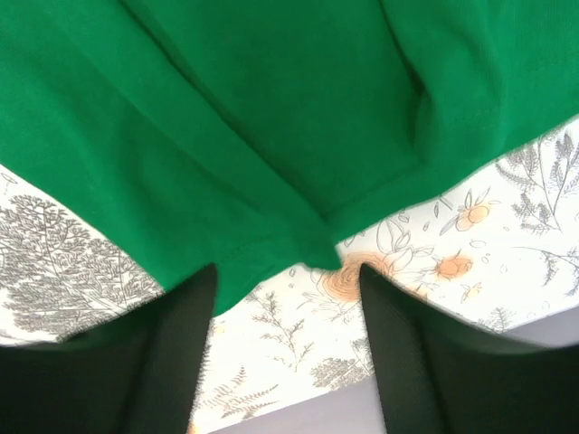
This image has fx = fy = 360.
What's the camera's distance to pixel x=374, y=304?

About 12.3 centimeters from the camera.

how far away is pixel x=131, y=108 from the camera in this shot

I'd say 13.3 centimeters.

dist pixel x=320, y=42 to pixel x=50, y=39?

It's about 9.0 centimeters.

